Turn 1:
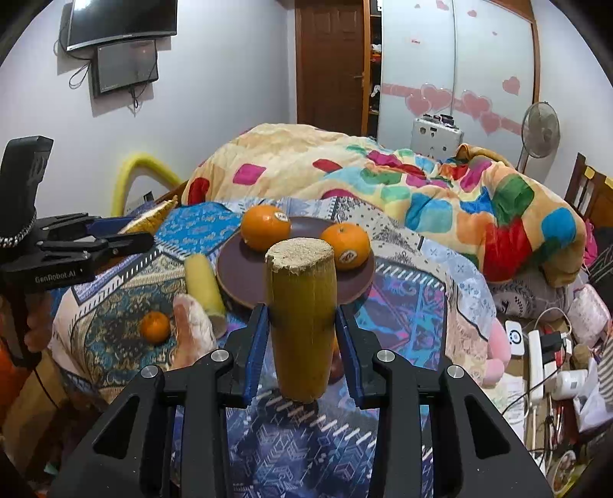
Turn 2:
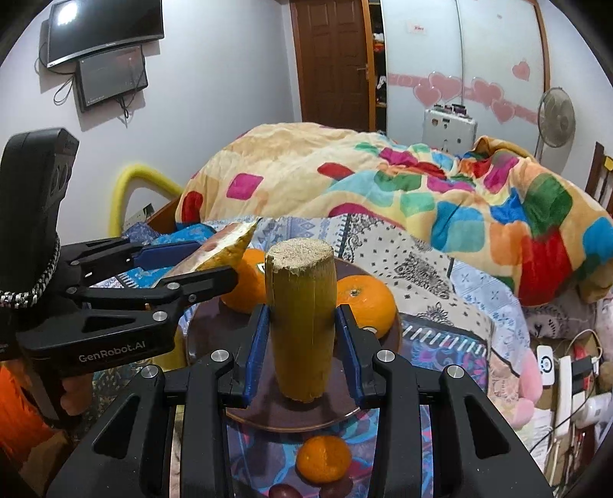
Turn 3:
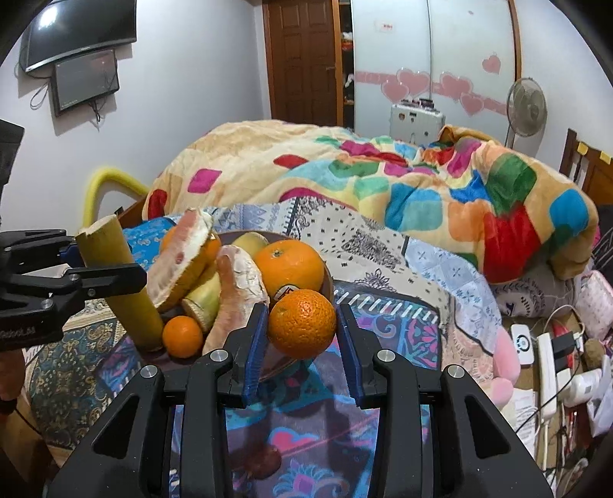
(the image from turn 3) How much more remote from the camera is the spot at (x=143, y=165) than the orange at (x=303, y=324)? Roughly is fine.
Roughly 1.08m.

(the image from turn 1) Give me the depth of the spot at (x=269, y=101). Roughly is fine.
The depth is 2.11m.

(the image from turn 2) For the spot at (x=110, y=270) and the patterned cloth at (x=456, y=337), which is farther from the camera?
It's the patterned cloth at (x=456, y=337).

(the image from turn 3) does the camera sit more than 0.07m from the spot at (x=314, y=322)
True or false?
true

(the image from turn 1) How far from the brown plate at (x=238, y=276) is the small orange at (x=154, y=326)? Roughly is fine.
Around 0.12m.

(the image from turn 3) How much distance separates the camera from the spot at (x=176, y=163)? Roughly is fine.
The spot at (x=176, y=163) sits about 0.66m away.

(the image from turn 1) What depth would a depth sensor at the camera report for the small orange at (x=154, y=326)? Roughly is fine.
That's 0.20m.

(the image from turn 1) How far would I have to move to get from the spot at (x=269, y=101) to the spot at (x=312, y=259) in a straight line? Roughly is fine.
2.59m

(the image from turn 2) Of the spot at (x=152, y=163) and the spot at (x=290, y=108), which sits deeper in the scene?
The spot at (x=290, y=108) is the farther one.

